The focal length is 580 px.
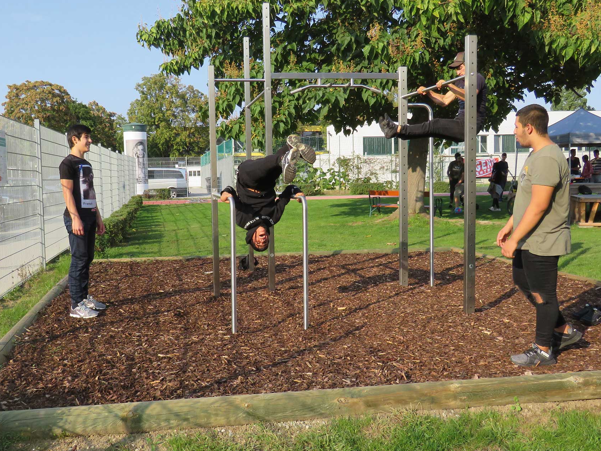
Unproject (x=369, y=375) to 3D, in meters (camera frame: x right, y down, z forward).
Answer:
(0.47, 1.02, 4.00)

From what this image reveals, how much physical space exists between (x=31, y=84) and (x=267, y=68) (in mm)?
49913

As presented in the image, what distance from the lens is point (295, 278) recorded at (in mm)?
7558

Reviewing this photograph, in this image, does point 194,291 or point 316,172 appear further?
point 316,172

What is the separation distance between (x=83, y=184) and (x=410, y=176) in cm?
1106

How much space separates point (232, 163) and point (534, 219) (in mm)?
12162

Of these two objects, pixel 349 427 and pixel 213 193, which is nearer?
pixel 349 427

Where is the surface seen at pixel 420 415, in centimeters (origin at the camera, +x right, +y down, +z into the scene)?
(69, 109, 340)

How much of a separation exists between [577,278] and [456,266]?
1.56 metres

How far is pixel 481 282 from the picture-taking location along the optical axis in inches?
278

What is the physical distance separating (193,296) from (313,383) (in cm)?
306

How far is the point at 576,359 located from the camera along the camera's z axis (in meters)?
4.29

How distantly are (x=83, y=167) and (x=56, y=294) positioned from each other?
192 centimetres

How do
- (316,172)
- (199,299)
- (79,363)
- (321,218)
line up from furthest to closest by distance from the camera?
(316,172) → (321,218) → (199,299) → (79,363)

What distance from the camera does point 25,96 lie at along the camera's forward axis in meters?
49.1

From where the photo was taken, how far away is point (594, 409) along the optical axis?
3546 millimetres

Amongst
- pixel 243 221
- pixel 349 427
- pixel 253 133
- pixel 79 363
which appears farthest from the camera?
pixel 253 133

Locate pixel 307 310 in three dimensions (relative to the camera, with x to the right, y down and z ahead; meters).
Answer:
(0.06, 0.73, 5.05)

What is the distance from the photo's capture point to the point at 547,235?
13.3ft

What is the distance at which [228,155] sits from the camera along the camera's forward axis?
74.8ft

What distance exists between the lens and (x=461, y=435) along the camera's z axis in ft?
10.4

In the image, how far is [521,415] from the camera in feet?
11.4

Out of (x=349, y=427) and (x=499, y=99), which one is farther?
(x=499, y=99)
